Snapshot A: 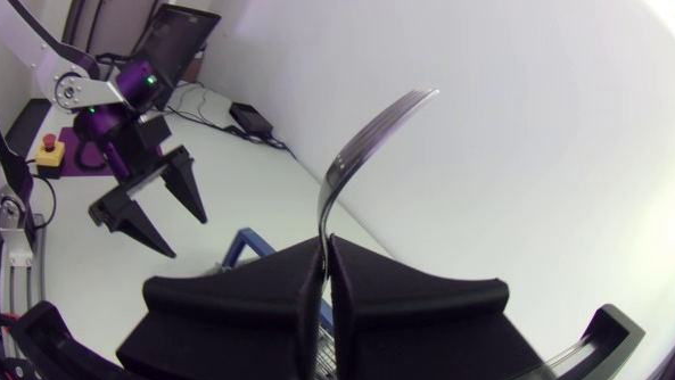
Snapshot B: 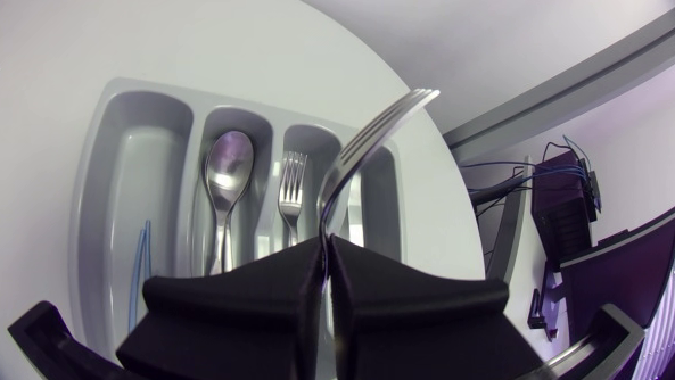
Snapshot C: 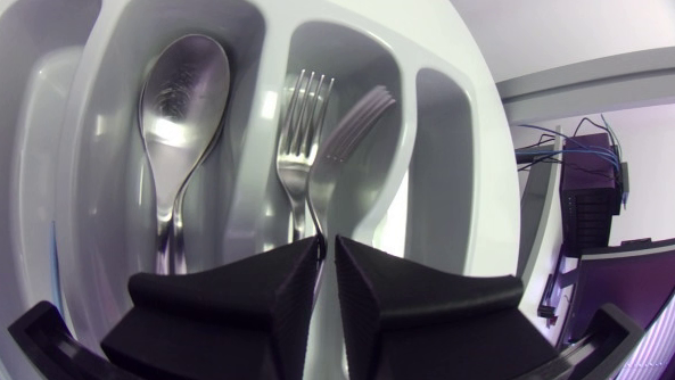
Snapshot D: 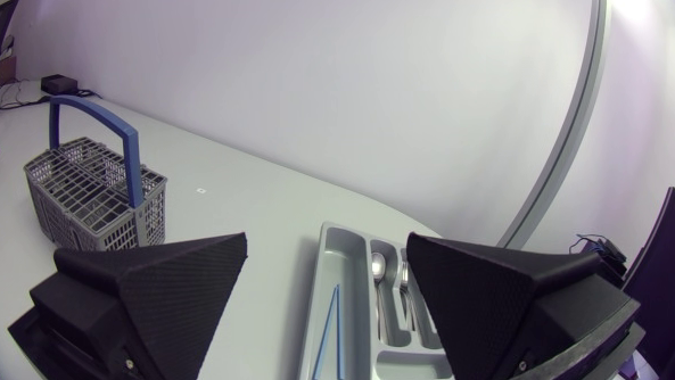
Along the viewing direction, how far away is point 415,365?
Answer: 29.8 cm
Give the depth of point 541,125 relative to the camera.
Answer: 66.7 cm
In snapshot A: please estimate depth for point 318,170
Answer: 98.9 cm
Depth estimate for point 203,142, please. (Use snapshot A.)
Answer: 80.1 cm
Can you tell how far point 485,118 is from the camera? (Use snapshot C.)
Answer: 26.7 cm
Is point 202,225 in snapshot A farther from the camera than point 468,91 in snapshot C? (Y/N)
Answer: Y
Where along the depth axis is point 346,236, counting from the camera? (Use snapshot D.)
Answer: 48.0 cm
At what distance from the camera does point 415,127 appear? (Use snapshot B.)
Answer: 40.1 cm
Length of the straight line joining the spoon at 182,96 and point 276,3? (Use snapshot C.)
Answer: 5.7 cm
